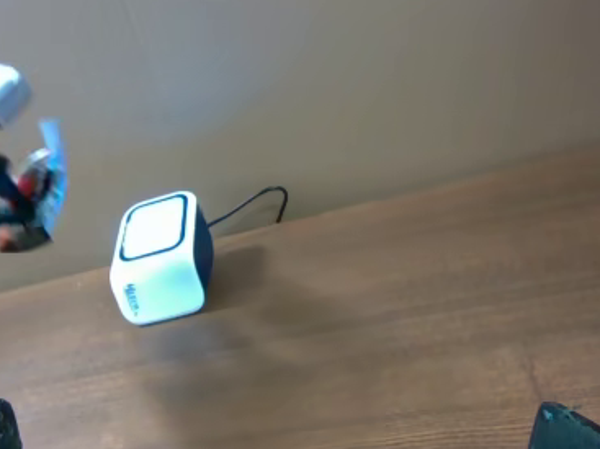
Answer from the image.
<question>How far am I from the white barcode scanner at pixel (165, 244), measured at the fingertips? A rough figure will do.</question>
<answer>Approx. 44 centimetres.</answer>
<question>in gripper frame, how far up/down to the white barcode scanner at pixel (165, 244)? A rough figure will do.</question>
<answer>Down 15 centimetres.</answer>
